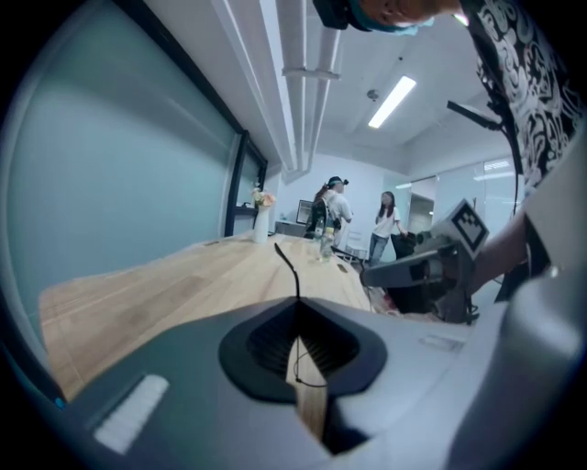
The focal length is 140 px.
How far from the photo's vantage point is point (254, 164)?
75.60 inches

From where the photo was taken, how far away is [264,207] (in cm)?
83.6

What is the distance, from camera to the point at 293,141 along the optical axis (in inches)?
76.62

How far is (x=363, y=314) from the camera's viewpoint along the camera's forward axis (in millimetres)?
68

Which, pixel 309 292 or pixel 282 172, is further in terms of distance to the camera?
pixel 282 172

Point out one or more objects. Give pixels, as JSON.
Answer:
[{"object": "glasses", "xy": [292, 270]}]

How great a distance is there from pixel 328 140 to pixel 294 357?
3906mm

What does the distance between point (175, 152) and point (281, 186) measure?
2.050m

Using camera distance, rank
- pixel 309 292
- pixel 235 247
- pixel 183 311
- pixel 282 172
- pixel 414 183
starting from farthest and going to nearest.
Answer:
pixel 414 183 > pixel 282 172 > pixel 235 247 > pixel 309 292 > pixel 183 311

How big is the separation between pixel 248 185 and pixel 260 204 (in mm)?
1235

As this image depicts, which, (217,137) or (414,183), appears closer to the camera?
(217,137)

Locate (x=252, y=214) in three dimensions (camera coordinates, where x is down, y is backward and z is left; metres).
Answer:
(-0.272, -2.252, 0.719)

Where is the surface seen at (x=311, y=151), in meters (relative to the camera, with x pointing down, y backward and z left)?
(-1.302, -2.105, -0.261)

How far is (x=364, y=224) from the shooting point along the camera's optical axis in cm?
322.8

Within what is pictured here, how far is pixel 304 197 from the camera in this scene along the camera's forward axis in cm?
324.3

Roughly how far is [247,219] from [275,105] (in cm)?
157.8

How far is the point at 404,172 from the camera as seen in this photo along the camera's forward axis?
3.058m

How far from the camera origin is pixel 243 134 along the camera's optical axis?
126.5 cm
